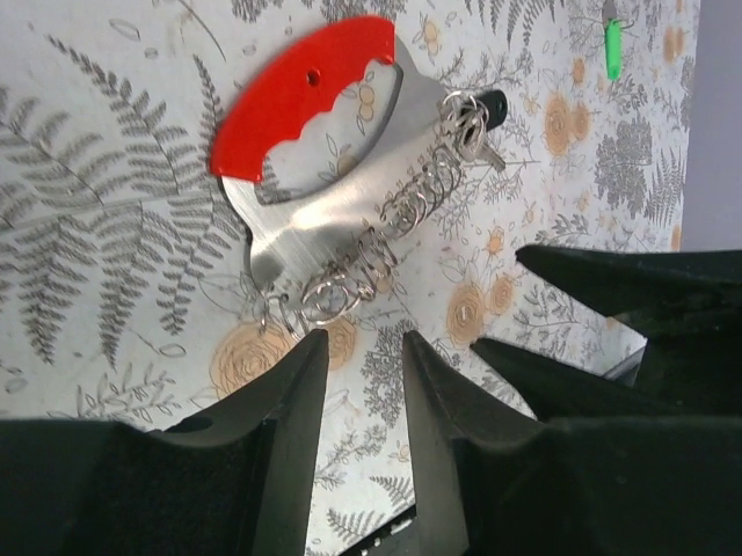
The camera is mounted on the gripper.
Would you say the red curved handle is left or right of the gripper? Left.
Advance the TCP 70 mm along its approach direction: would it remain short of the red curved handle? Yes.
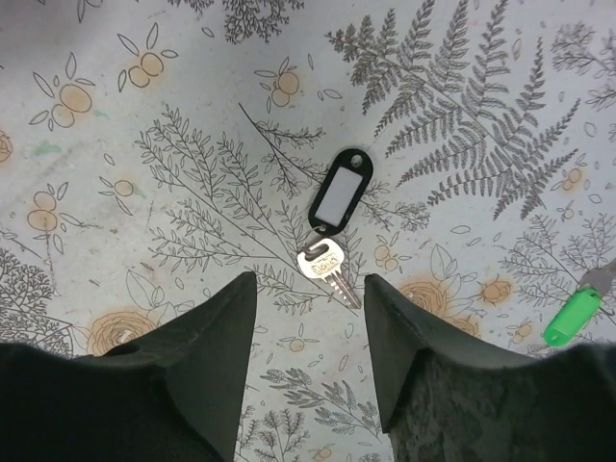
Advance the TCP 60 mm along its approach direction: would it remain short of the small silver metal key near 323,267? No.
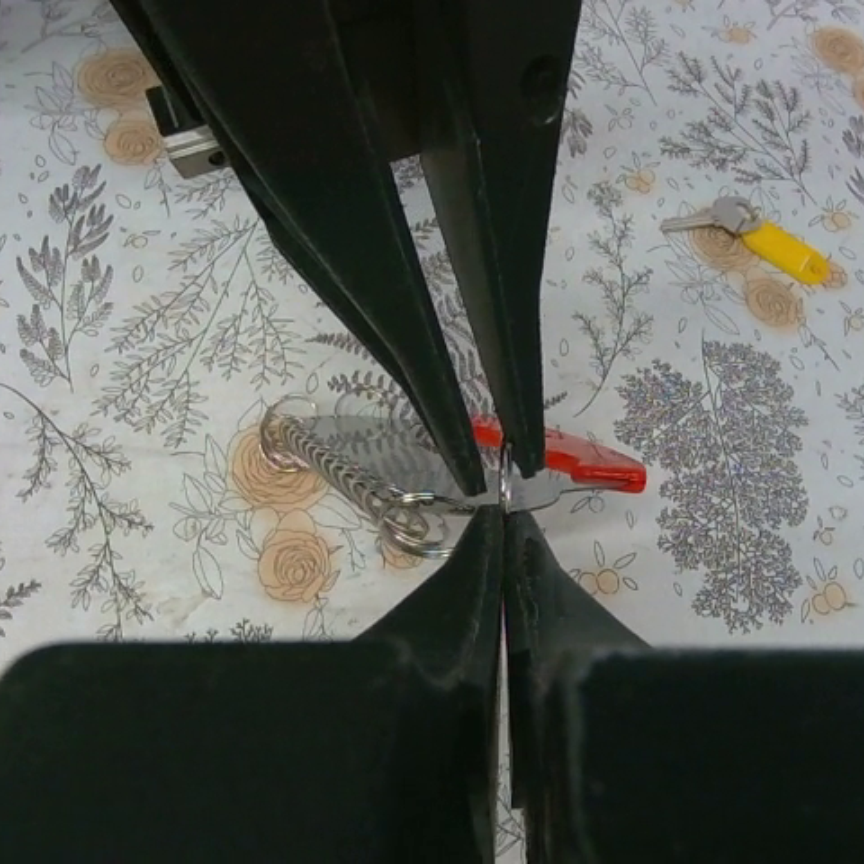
Advance the TCP 170 mm along its approach direction: would it remain short of the yellow key? Yes.
